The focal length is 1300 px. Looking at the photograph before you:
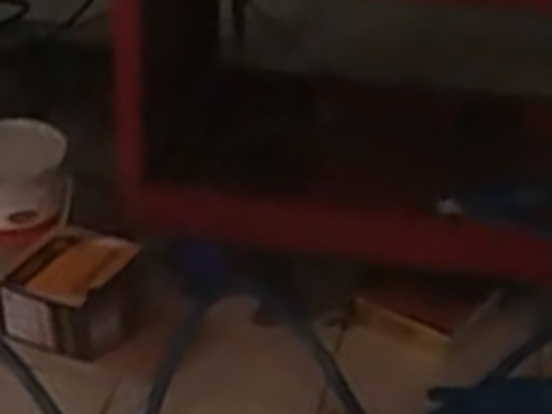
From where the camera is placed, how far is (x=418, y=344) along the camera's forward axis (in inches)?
48.65

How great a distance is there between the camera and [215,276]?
1309 millimetres

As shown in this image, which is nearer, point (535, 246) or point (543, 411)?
point (543, 411)

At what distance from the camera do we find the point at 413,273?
129.8 centimetres

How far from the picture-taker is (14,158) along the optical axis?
1328 millimetres

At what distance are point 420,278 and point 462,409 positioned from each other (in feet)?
0.710

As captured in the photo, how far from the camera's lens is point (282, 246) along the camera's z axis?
4.447ft

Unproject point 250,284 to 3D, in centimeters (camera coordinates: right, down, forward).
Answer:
(-2.6, 7.6, 127.1)

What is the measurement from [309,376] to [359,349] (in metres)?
0.079

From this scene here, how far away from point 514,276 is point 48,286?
1.471 feet

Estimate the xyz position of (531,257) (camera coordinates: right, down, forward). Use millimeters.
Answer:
(240, 48, 1251)

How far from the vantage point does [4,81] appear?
173.3cm

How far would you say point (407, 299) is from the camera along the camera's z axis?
50.27 inches

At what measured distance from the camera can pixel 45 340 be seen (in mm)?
1245

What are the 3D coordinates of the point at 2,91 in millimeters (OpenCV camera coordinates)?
(-369, -157, 1733)

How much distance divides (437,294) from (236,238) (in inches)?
8.06

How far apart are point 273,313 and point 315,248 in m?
0.112

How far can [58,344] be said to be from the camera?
1.241 m

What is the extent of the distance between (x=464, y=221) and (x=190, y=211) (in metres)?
0.271
